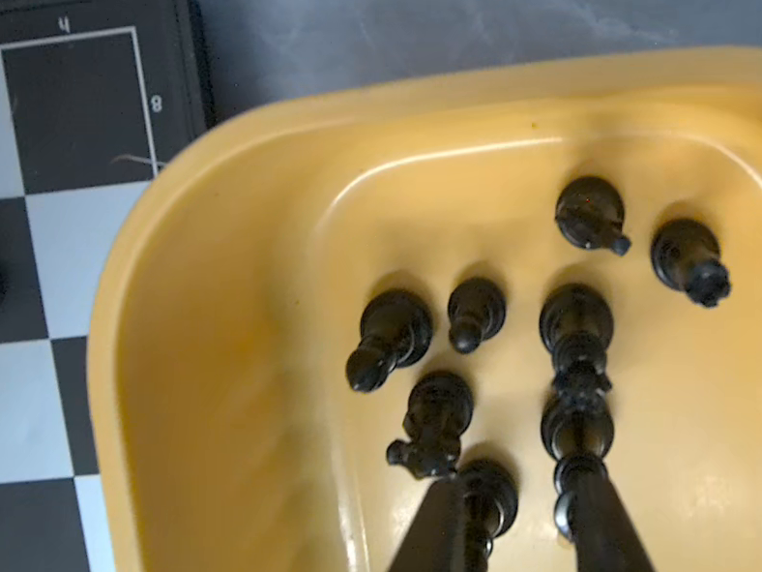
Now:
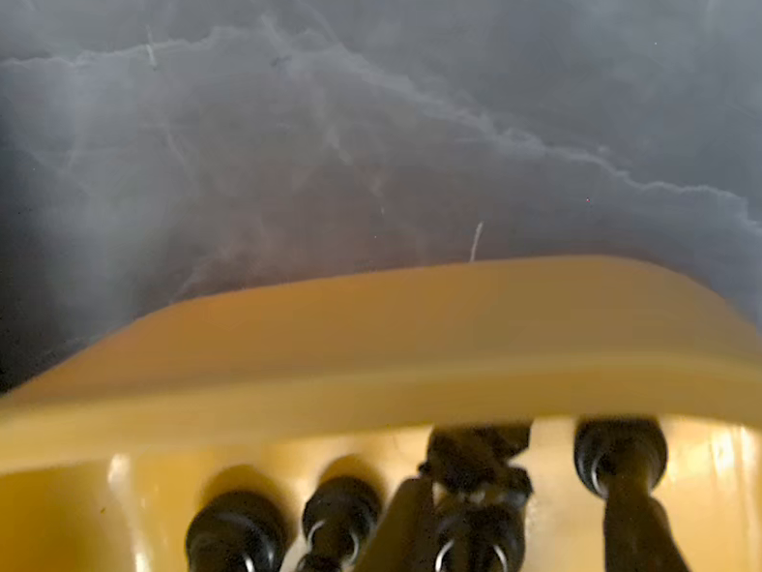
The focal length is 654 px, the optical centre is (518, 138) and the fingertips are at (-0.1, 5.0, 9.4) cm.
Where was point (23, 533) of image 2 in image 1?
[256, 294]
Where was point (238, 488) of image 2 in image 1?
[398, 286]
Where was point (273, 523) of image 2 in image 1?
[425, 310]
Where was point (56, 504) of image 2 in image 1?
[271, 287]
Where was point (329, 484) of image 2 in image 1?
[464, 284]
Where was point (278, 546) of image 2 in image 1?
[429, 330]
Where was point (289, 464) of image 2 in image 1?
[435, 268]
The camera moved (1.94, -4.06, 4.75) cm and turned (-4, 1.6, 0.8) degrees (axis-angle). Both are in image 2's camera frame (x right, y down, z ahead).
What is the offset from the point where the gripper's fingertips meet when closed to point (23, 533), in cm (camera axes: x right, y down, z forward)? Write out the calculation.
Match in image 1: (256, 294)
Lens distortion: small
Without the rotation = (256, 294) rotated by (4, -1.6, -0.8) degrees = (240, 252)
Shift in y = 252 - 533 = -281 px
Pixels from centre = 252 - 138 = 114 px
Depth = (focal length * move down - pixels from centre * move ahead) / shift = (654 * (-4.06) - 114 * 4.75) / (-281) = (-2655.24 - 541.5) / (-281) = -3196.74 / (-281) = 11.4 cm
Right of the camera ≈ -8.6 cm
Down from the camera ≈ 6.5 cm
Offset = (right, down, depth) - fingertips = (-8.6, 6.5, 11.4) - (-0.1, 5.0, 9.4) = (-8.5, 1.5, 2.0) cm
Between the fingers? no
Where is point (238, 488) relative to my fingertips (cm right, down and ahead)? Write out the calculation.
Match in image 1: (398, 286)
Lens distortion: small
Without the rotation = (398, 286) rotated by (4, -1.6, -0.8) degrees = (382, 241)
Shift in y = 241 - 488 = -247 px
Pixels from centre = 241 - 138 = 103 px
Depth = (focal length * move down - pixels from centre * move ahead) / shift = (654 * (-4.06) - 103 * 4.75) / (-247) = (-2655.24 - 489.25) / (-247) = -3144.49 / (-247) = 12.7 cm
Right of the camera ≈ -5.5 cm
Down from the camera ≈ 6.3 cm
Offset = (right, down, depth) - fingertips = (-5.5, 6.3, 12.7) - (-0.1, 5.0, 9.4) = (-5.4, 1.3, 3.3) cm
Between the fingers? no
